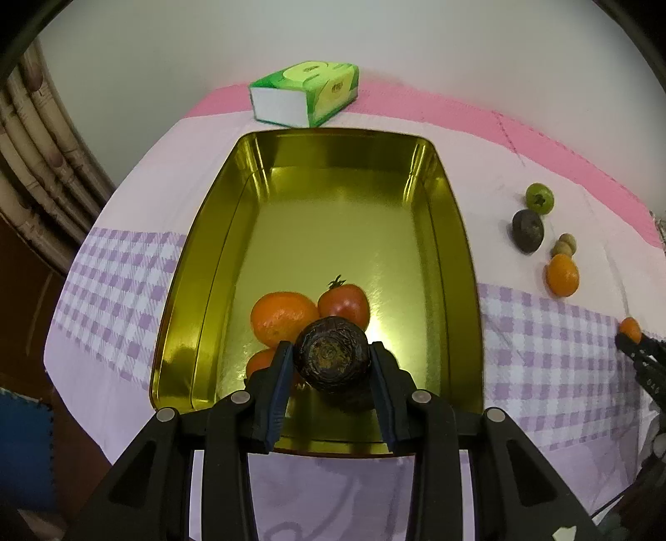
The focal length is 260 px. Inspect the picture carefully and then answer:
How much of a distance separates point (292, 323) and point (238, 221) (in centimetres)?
12.0

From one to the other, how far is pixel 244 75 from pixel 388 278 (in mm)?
504

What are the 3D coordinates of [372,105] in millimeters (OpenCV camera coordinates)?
(63, -268, 316)

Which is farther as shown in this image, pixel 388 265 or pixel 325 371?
pixel 388 265

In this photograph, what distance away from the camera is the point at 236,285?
183 millimetres

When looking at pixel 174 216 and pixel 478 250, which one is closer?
pixel 478 250

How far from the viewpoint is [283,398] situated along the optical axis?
0.09 m

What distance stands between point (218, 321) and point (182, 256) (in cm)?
5.4

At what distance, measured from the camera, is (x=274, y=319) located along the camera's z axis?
0.14 m

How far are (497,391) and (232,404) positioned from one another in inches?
6.80

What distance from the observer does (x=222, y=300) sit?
17.7 centimetres

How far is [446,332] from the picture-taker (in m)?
0.17

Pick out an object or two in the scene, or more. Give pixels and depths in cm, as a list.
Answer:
- tomato [345,301]: 14.8 cm

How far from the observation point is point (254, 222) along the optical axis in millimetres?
208

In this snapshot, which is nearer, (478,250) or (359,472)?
(359,472)

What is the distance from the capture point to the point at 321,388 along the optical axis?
0.11 metres

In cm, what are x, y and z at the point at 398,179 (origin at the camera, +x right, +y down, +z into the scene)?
(6.5, -10.0, 22.9)

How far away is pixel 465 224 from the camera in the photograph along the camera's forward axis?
0.684ft
